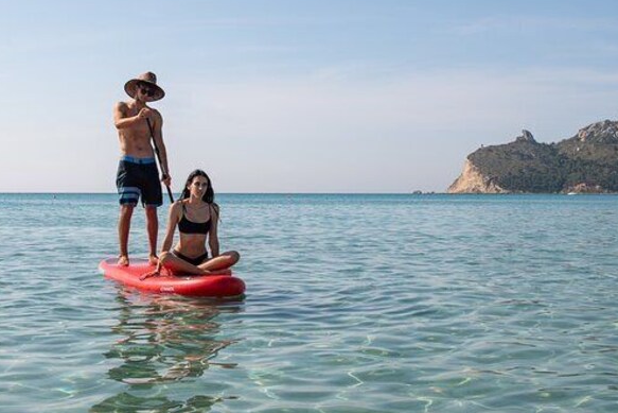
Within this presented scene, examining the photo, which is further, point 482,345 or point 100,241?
point 100,241

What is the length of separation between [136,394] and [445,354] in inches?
110

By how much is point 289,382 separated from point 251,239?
1921 centimetres

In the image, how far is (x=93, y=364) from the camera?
642cm

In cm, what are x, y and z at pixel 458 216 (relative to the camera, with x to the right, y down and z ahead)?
(988, 63, 5297)

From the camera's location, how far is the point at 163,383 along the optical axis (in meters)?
5.80

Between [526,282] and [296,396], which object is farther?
[526,282]

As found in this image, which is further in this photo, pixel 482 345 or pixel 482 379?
pixel 482 345

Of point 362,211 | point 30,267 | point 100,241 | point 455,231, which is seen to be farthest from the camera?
point 362,211

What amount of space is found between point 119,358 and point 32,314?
9.04 feet

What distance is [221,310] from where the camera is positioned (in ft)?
30.5

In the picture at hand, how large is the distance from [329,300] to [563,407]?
5.30 meters

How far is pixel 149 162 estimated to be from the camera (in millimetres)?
11723

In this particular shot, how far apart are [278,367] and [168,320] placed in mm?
2479

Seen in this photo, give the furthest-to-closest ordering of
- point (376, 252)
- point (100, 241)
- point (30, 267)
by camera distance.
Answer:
point (100, 241), point (376, 252), point (30, 267)

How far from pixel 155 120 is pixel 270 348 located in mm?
5426

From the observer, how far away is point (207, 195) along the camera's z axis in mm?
10622

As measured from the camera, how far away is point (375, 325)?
8479 mm

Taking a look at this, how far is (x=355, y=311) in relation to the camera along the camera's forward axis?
9.48m

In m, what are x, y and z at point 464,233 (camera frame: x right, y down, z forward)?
(5.72, 0.97, 29.39)

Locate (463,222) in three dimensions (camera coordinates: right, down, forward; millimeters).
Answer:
(7912, 815, 40960)

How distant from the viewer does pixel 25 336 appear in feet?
25.0

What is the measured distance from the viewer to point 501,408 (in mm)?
5281
